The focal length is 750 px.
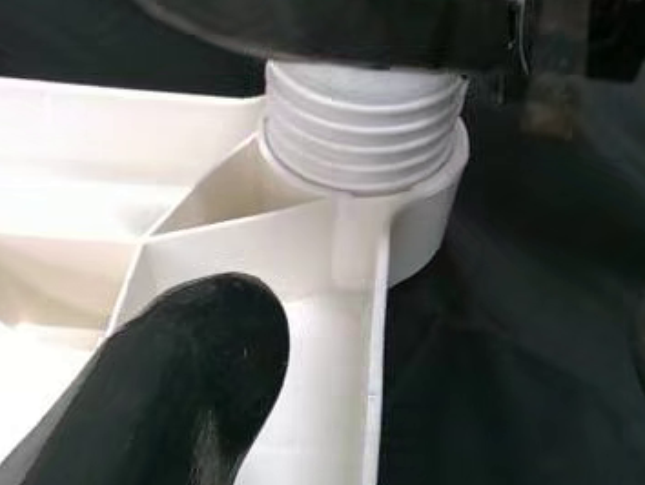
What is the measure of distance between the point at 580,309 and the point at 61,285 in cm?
15.0

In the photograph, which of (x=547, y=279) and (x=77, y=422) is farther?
(x=547, y=279)

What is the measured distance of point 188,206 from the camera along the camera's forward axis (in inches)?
7.93

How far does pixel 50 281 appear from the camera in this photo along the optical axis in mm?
194

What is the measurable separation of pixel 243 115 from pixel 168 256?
0.049 m

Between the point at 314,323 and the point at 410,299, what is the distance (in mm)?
37

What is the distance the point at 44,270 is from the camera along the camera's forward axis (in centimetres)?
19.2

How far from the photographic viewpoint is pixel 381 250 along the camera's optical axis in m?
0.190

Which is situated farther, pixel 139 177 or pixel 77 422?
pixel 139 177

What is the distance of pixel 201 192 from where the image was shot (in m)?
0.204

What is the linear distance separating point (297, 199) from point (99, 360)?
4.93 inches

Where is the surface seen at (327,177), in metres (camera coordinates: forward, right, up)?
(0.188, 0.001, 0.016)

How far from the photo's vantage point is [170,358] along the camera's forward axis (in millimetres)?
76

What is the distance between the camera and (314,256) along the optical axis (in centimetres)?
20.3

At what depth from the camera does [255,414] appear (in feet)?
0.292

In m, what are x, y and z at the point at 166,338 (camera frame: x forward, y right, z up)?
(0.079, -0.016, -0.010)

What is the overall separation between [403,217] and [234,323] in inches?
4.58

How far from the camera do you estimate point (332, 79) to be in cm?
16.6

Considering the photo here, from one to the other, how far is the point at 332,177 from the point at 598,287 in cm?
10.2

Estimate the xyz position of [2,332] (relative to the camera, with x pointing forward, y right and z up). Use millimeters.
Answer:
(197, -81, -23)

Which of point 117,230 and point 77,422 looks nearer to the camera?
point 77,422
